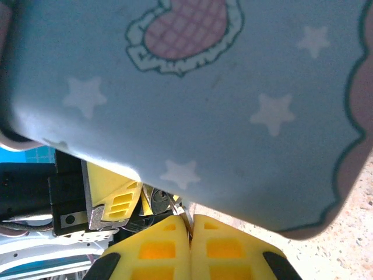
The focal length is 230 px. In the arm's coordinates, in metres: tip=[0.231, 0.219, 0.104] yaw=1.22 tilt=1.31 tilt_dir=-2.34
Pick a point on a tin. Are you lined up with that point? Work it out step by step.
Tin: at (204, 105)
Where the gripper would land if lowered vertically: (363, 203)
Offset right in the image ≈ 0.043 m (measured in the arm's xy plane; from this camera angle, the point appears left of the landing spot)
Offset up in the image ≈ 0.045 m
Image right, in the arm's axes = (cos(yaw), sin(yaw)) = (cos(1.22), sin(1.22)) = (0.344, 0.939)
Image up, in the arm's axes = (-sin(yaw), cos(yaw)) = (-0.939, 0.344)
Move = offset right · image right + offset up · image up = 0.043 · (0.344, 0.939) + 0.045 · (-0.939, 0.344) = (-0.027, 0.056) m
Target = tip + move = (0.231, 0.219) + (-0.027, 0.056) = (0.204, 0.275) m
Length of the move = √((-0.027)² + 0.056²) = 0.062 m
Lined up (within 0.02 m)? 0.062 ≥ 0.02, so no
